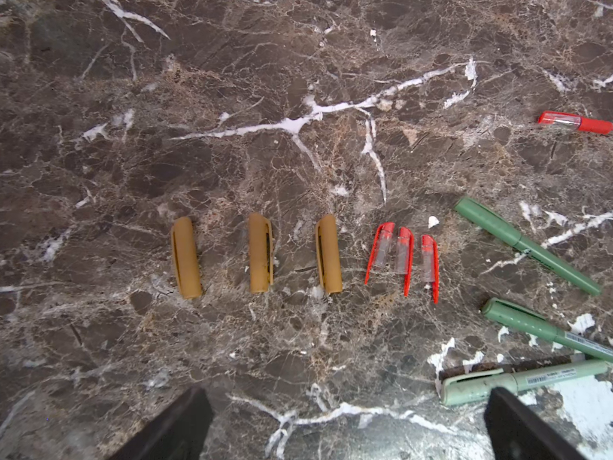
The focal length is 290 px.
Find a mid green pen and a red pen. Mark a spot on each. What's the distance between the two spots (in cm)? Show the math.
Mid green pen: pixel (471, 209), depth ≈ 23.9 cm
Red pen: pixel (571, 121), depth ≈ 26.1 cm
Gap across the image ≈ 12.6 cm
Depth gap = 26.1 − 23.9 = 2.2 cm
Straight-line distance = √(gap across the image² + depth gap²) = √(12.6² + 2.2²) = 12.8 cm
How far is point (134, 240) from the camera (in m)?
0.228
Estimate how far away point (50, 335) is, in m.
0.214
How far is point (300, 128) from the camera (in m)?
0.251
